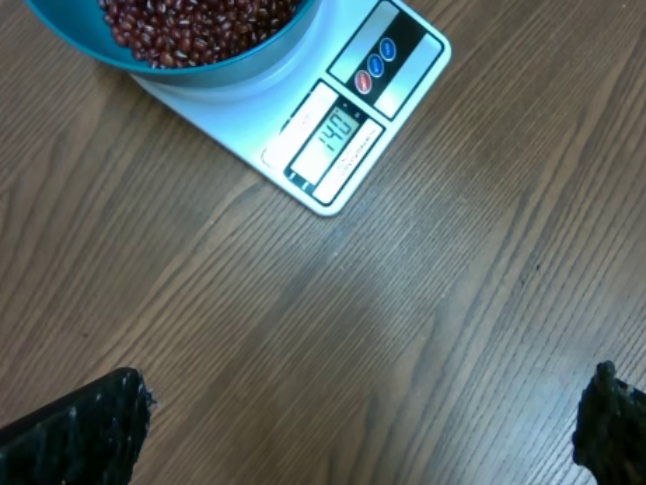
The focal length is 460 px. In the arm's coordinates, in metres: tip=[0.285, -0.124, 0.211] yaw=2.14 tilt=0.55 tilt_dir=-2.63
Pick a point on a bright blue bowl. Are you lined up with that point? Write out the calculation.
Bright blue bowl: at (74, 16)
Spot straight below the gripper: (356, 313)
Offset right in the picture ≈ -0.155 m
Offset up in the picture ≈ 0.164 m
Picture right, in the arm's axes = (cos(yaw), sin(yaw)) = (cos(2.14), sin(2.14)) = (-0.539, 0.842)
Picture up, in the arm's axes = (-sin(yaw), cos(yaw)) = (-0.842, -0.539)
Move = offset right × picture right + offset up × picture up = -0.155 × (-0.539, 0.842) + 0.164 × (-0.842, -0.539) = (-0.055, -0.219) m
Goal = tip + move = (0.285, -0.124) + (-0.055, -0.219) = (0.230, -0.343) m
Distance to move = √((-0.055)² + (-0.219)²) = 0.226 m
Lined up (within 0.02 m)? 0.226 ≥ 0.02, so no
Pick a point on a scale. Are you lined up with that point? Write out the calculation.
Scale: at (307, 121)
Spot straight below the gripper: (356, 313)
Offset right in the picture ≈ -0.034 m
Offset up in the picture ≈ 0.127 m
Picture right, in the arm's axes = (cos(yaw), sin(yaw)) = (cos(2.14), sin(2.14)) = (-0.539, 0.842)
Picture up, in the arm's axes = (-sin(yaw), cos(yaw)) = (-0.842, -0.539)
Move = offset right × picture right + offset up × picture up = -0.034 × (-0.539, 0.842) + 0.127 × (-0.842, -0.539) = (-0.089, -0.097) m
Goal = tip + move = (0.285, -0.124) + (-0.089, -0.097) = (0.196, -0.221) m
Distance to move = √((-0.089)² + (-0.097)²) = 0.132 m
Lined up (within 0.02 m)? 0.132 ≥ 0.02, so no
